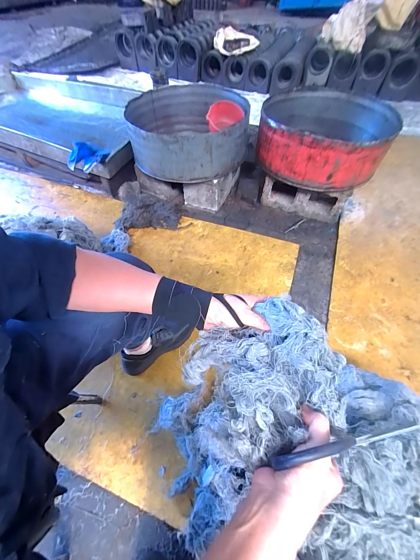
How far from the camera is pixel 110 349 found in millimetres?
453

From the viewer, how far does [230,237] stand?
108.5 cm

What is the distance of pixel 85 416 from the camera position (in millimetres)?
695

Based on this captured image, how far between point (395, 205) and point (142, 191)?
4.276ft

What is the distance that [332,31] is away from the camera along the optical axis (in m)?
1.943

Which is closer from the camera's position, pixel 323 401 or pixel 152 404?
pixel 323 401

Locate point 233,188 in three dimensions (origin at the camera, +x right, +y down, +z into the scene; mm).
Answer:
(129, -493, 1271)

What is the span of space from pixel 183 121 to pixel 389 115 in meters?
1.003

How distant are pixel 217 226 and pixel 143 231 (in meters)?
0.352

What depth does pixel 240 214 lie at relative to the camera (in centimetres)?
117.8

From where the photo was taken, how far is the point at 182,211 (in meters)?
1.217

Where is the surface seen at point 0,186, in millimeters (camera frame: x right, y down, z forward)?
(-1188, -533, 1339)

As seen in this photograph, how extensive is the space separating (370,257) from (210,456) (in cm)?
96.3

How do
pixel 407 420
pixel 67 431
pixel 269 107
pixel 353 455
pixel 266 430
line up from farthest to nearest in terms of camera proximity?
pixel 269 107
pixel 67 431
pixel 407 420
pixel 353 455
pixel 266 430

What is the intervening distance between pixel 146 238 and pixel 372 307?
3.213 feet

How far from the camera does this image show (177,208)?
1.211 m

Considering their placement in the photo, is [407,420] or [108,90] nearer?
[407,420]

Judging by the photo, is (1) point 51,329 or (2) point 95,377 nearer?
(1) point 51,329

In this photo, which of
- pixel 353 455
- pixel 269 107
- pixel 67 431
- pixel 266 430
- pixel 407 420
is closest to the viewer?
pixel 266 430

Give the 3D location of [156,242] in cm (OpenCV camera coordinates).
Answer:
(-24.9, -17.2, 109.8)

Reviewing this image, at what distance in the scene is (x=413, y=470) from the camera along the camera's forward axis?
0.510 m

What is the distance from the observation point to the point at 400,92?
6.493 feet

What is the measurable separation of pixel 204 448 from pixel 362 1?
2924 mm
